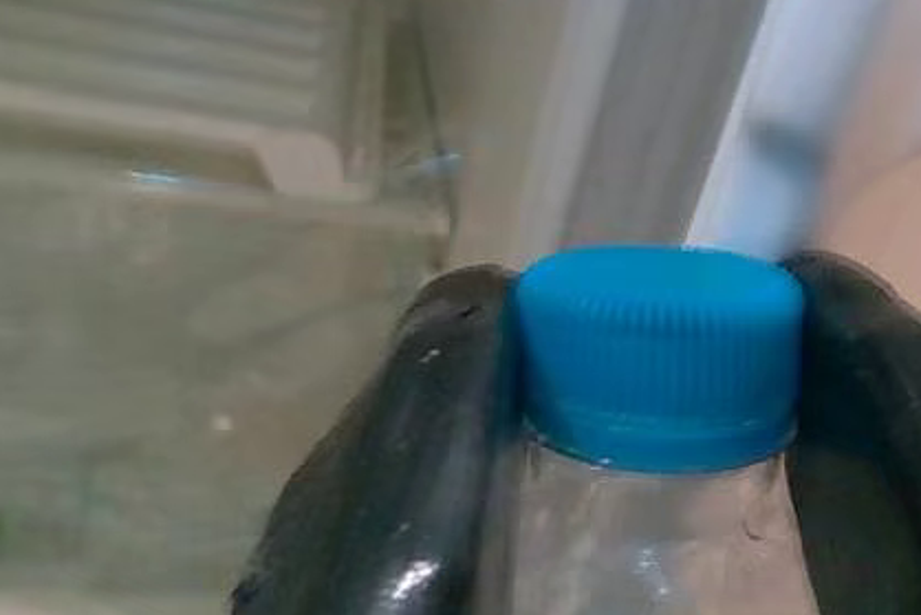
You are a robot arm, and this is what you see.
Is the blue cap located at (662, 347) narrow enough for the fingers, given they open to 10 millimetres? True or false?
False.
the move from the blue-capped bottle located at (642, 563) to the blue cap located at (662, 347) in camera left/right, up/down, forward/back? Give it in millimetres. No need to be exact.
1 right, 25 up, 13 back
